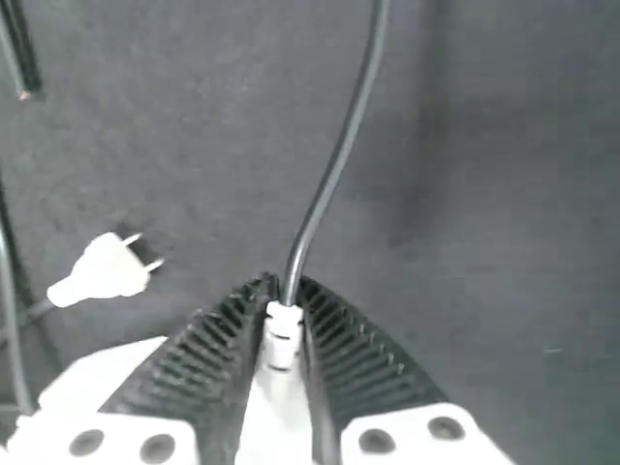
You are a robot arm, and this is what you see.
**Question:** Distance, the surface at (x=593, y=64) to the surface at (x=390, y=408) (centimeters)?
**Answer:** 12.9 cm

**Question:** The surface at (x=540, y=176) from the surface at (x=570, y=402), distance (centimeters)?
**Answer:** 10.0 cm

**Question:** i need the depth for the surface at (x=598, y=166)
Use centimeters.
**Answer:** 15.2 cm

**Question:** Which of the surface at (x=563, y=275) and the surface at (x=593, y=64) is at the front, depth-wise?
**Answer:** the surface at (x=593, y=64)

